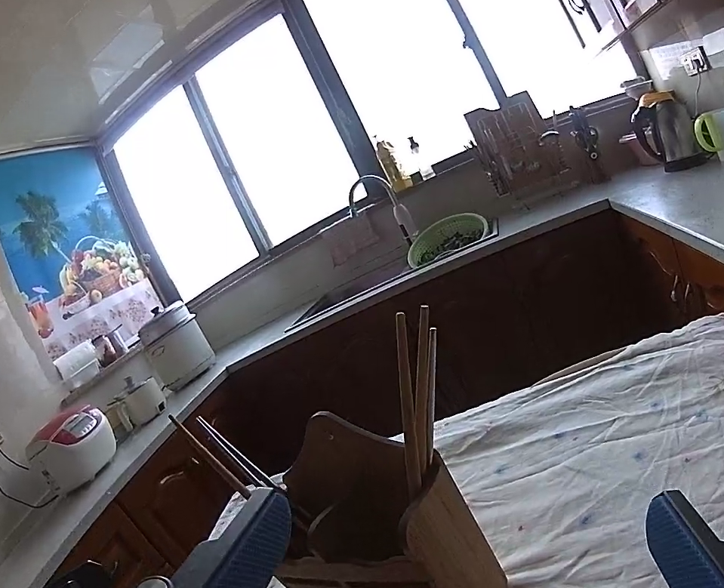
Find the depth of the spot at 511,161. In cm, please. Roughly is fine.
Seen from the camera, the spot at 511,161 lies at a depth of 158 cm.
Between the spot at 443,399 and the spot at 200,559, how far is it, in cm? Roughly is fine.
The direct distance between the spot at 200,559 and the spot at 443,399 works out to 148 cm.
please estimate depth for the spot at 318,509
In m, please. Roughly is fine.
Looking through the camera, the spot at 318,509 is about 0.33 m away.
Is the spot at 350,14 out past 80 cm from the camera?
yes
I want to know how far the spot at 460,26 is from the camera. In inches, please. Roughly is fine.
The z-distance from the camera to the spot at 460,26 is 72 in.
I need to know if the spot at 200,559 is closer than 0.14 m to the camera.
yes
